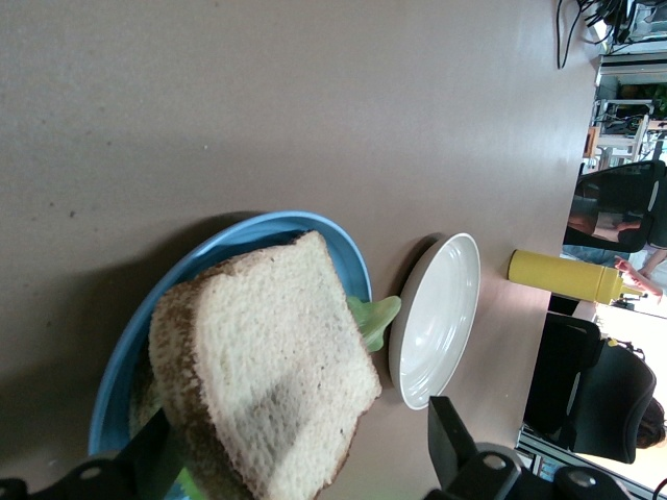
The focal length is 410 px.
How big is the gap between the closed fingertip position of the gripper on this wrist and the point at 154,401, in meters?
0.074

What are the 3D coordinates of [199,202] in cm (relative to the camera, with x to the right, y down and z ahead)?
(-6.9, -2.6, 20.4)

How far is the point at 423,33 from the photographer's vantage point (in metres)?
0.341

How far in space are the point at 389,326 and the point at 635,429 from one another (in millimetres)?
1492

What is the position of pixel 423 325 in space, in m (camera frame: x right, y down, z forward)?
(0.099, 0.081, 0.462)

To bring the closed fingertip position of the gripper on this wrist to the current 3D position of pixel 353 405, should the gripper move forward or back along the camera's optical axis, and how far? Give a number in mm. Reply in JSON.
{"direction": "forward", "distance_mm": 45}

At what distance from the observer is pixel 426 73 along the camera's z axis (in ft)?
1.173

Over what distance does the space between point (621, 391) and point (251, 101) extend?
66.70 inches

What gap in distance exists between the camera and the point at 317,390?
0.610ft

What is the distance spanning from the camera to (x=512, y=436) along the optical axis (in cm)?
125.2

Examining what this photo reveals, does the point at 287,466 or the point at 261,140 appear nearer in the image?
the point at 287,466

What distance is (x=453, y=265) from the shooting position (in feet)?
1.584

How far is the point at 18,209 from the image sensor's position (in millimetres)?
146

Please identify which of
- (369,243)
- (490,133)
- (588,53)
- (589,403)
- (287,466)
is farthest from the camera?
(589,403)

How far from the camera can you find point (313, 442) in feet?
0.579

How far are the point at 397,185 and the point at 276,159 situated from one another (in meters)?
0.149

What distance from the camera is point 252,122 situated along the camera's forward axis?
0.220 m

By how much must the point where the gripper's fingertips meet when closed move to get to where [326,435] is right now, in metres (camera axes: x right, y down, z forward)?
(0.006, 0.021, 0.021)

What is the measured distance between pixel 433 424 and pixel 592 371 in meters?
1.640

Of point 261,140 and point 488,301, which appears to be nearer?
point 261,140

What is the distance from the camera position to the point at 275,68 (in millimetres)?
225

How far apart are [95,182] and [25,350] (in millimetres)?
71

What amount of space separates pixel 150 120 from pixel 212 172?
39mm

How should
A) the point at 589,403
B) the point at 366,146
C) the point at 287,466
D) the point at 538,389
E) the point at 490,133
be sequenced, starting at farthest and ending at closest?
1. the point at 538,389
2. the point at 589,403
3. the point at 490,133
4. the point at 366,146
5. the point at 287,466

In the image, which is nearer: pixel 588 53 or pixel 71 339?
pixel 71 339

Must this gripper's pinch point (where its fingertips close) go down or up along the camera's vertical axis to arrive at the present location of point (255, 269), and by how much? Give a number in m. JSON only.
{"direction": "up", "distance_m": 0.056}

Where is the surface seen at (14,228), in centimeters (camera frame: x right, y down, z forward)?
(-11.8, -0.9, 14.6)
